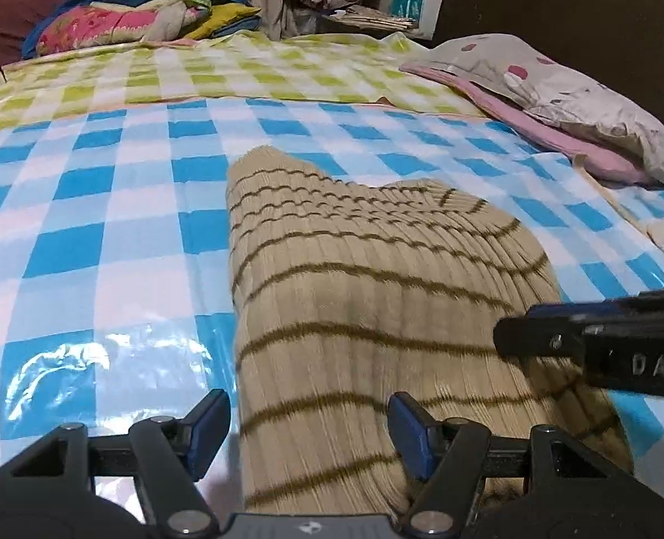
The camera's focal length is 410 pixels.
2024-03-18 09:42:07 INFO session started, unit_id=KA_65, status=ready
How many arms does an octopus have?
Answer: An octopus has eight arms.
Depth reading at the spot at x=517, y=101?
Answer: 74.5 centimetres.
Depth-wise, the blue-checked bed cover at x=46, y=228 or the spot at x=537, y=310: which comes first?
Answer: The spot at x=537, y=310.
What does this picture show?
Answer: A ribbed beige item with brown stripes lies on a blue and white checked cover, with black gripper parts in front of it.
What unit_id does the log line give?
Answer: KA_65
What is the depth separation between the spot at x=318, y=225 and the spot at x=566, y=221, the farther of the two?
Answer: 21.6 centimetres.
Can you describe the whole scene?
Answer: A beige knitted-looking item with brown stripes is spread out on a shiny blue and white checked cover. Behind it are a yellow-green and white checked cloth, a pillow with spots, and a pile of colorful fabrics. Black gripper parts reach in from the bottom and right edges.
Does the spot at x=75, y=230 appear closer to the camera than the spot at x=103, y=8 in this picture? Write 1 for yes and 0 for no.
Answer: 1
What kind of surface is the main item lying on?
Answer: A bed with a checked cover
